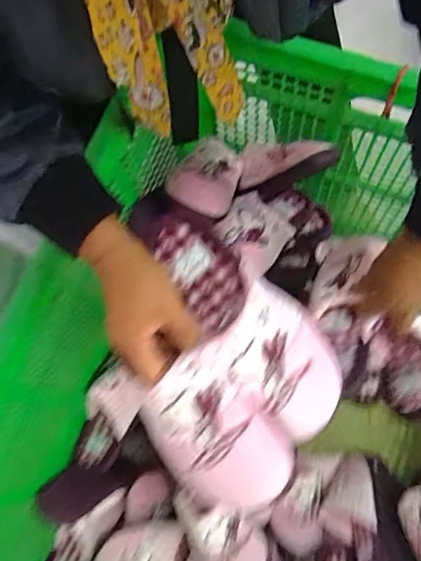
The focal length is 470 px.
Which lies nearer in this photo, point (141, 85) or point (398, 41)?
point (141, 85)

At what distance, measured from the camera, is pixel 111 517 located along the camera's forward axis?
0.810 m

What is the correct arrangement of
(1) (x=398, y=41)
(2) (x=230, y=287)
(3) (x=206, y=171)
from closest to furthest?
(2) (x=230, y=287) < (3) (x=206, y=171) < (1) (x=398, y=41)

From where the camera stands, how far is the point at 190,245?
448 millimetres

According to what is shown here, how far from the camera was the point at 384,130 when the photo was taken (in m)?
0.651

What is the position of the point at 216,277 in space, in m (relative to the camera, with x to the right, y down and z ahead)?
(0.006, -0.002, 0.445)

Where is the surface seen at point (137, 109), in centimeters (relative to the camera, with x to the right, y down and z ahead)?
(-5.2, -12.4, 36.0)

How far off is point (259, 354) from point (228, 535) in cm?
40.1

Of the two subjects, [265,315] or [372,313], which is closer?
[265,315]

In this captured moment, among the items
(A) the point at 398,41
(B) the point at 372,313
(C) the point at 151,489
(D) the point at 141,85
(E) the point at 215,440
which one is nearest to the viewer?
(D) the point at 141,85

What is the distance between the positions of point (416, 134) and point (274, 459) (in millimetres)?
303

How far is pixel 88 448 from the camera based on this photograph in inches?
29.76

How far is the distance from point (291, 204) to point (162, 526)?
564 mm

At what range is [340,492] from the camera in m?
0.781

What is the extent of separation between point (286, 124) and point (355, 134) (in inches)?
3.90

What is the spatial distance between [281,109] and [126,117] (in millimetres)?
231

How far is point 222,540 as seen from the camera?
0.645 m

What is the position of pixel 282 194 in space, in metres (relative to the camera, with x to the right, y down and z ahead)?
(0.112, -0.130, 0.742)

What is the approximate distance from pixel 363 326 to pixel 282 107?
0.328 metres

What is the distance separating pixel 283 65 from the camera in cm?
62.6

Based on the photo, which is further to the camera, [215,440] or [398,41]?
[398,41]

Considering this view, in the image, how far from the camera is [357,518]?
2.419ft

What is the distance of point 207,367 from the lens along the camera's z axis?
39.5 centimetres
